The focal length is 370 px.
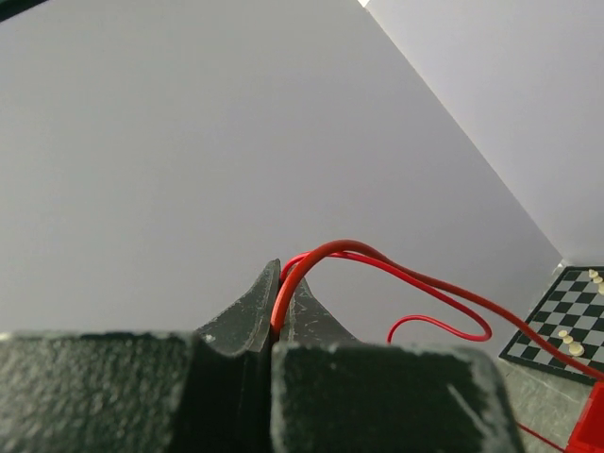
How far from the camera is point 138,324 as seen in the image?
2.183 feet

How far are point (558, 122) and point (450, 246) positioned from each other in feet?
1.16

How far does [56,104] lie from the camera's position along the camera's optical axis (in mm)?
656

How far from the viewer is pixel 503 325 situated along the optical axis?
91.8cm

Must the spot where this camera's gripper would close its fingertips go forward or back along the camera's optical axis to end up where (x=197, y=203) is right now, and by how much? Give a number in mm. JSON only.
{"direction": "forward", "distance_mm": 571}

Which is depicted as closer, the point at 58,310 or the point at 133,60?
the point at 58,310

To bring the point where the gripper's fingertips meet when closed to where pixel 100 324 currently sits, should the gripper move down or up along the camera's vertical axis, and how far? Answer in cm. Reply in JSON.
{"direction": "down", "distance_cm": 15.0}

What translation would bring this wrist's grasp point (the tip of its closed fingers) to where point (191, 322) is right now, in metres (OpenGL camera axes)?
(-0.201, -0.158, -0.546)

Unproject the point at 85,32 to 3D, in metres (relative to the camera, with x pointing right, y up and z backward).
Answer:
(-0.407, 0.371, -0.690)

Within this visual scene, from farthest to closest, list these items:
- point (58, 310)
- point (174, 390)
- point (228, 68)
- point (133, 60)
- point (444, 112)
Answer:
point (444, 112), point (228, 68), point (133, 60), point (58, 310), point (174, 390)

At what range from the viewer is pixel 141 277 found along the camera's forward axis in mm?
673

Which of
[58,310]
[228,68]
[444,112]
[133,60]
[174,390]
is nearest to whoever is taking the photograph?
[174,390]

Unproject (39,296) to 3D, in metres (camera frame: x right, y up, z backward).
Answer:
(-0.442, -0.115, -0.618)

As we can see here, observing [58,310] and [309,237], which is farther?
[309,237]

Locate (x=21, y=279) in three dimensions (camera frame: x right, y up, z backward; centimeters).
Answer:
(-46.8, -8.5, -61.2)

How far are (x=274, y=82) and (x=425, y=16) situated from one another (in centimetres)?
38.9

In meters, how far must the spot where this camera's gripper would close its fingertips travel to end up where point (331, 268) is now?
0.67

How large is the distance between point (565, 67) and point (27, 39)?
1.01 metres

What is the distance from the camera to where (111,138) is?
0.68 meters

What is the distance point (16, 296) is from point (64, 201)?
0.574ft

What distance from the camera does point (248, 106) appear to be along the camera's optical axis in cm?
78.0

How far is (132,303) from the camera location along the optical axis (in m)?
0.66

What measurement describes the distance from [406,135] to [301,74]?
294 mm

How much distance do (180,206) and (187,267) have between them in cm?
11.8

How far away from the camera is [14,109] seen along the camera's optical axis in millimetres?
633

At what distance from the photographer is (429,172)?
91.8cm
